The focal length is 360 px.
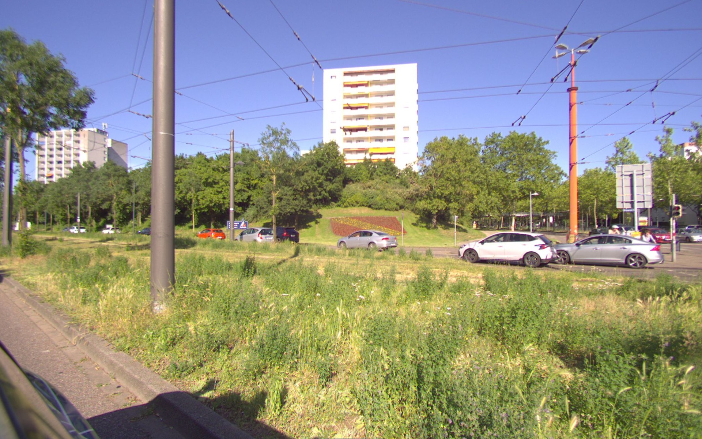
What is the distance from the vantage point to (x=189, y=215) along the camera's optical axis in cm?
6829

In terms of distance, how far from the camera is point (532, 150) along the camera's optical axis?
6918 cm

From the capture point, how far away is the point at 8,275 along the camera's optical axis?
33.4 feet

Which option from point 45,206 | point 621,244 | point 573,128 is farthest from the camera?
point 45,206

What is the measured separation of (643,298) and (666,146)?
4959 centimetres

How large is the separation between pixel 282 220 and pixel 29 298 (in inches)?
1708

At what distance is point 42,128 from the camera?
15.3 m

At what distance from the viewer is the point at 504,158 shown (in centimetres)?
7237

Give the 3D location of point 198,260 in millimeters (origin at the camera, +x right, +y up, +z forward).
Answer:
(-4523, -1265, 11215)

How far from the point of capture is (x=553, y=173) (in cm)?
7098

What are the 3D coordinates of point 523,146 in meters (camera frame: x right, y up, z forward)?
(33.75, 13.14, 69.17)

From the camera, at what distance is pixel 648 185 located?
2773 centimetres

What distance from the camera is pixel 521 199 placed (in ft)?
258

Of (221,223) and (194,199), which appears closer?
(194,199)

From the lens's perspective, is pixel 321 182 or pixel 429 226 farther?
pixel 321 182

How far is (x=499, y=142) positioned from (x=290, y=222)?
46178mm

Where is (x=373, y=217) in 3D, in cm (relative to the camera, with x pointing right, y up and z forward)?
(370, 6, 4911)

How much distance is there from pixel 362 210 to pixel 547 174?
40.2m

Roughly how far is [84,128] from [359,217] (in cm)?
3729

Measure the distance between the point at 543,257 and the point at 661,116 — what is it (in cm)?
629

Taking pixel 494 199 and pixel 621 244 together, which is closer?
pixel 621 244

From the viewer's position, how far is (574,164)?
22.4 m

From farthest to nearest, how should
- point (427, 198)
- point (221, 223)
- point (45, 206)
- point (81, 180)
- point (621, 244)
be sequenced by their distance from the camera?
point (45, 206) → point (221, 223) → point (81, 180) → point (427, 198) → point (621, 244)
